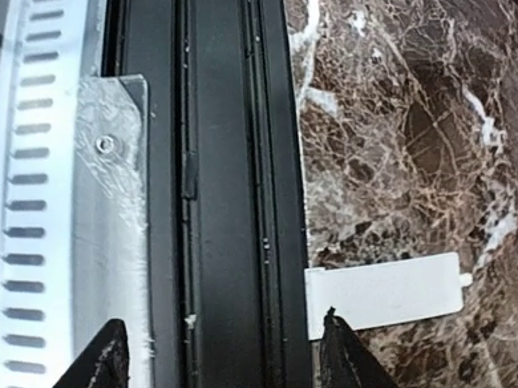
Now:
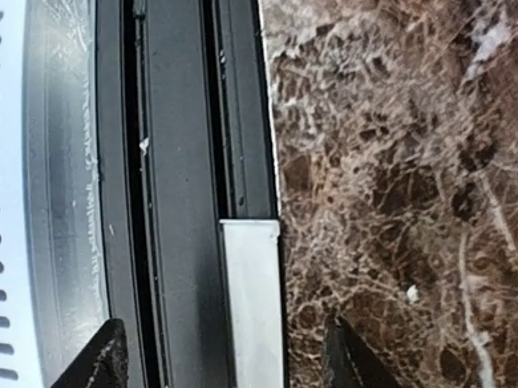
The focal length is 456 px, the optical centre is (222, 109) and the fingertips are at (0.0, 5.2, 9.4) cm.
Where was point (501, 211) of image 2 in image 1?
[497, 373]
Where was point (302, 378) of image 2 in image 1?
out of view
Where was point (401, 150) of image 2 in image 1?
[420, 331]
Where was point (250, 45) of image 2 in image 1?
[296, 241]
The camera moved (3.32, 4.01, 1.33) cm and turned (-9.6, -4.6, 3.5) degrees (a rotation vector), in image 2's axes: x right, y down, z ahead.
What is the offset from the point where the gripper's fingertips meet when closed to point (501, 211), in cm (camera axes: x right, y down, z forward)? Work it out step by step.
Match in image 1: (497, 373)
Lens distortion: too large to triangulate
Depth ≈ 13.0 cm
Right of the camera ≈ 9.3 cm
Down from the camera ≈ 3.4 cm
Offset = (right, down, depth) - fingertips = (9.3, 3.4, 13.0) - (0.0, 5.2, 9.4) = (9.3, -1.8, 3.6) cm
Is that point where the fingertips would close? no
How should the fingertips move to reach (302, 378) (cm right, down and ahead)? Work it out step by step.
Match in image 1: out of view, so can't triangulate
Depth ≈ 13.0 cm
Right of the camera ≈ 2.6 cm
Down from the camera ≈ 8.8 cm
Offset = (right, down, depth) - fingertips = (2.6, 8.8, 13.0) - (0.0, 5.2, 9.4) = (2.6, 3.6, 3.6) cm
Is that point where the fingertips would close? no
